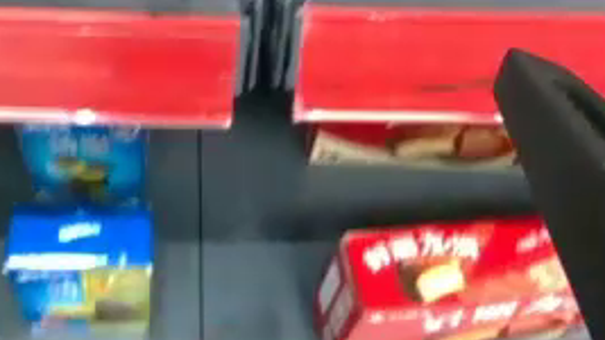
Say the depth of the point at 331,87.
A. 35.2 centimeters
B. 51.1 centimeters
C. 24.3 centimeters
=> C
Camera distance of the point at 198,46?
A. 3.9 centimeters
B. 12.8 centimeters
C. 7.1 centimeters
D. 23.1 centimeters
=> D
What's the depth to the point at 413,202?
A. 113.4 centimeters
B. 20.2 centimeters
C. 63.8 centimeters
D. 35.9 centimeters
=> C
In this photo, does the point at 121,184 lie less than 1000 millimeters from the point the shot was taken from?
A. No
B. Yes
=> B
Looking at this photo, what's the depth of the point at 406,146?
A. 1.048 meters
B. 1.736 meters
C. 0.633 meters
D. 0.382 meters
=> C
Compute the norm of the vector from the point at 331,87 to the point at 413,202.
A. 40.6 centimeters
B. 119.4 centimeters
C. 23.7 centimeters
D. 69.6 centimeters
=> A
